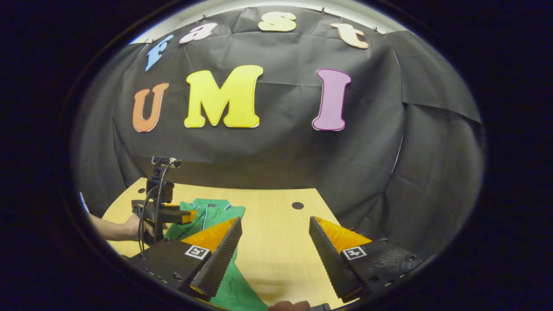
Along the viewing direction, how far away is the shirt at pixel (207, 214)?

It's about 44.6 cm away.

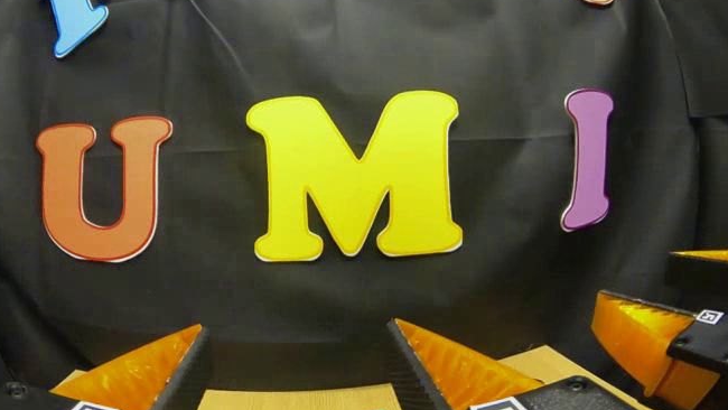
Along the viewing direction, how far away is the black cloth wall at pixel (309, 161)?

It's about 54.5 cm away.

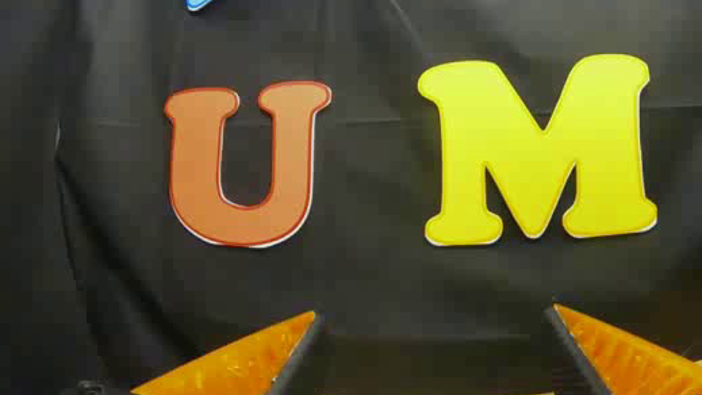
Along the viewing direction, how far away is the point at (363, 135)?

It's about 61.0 cm away.

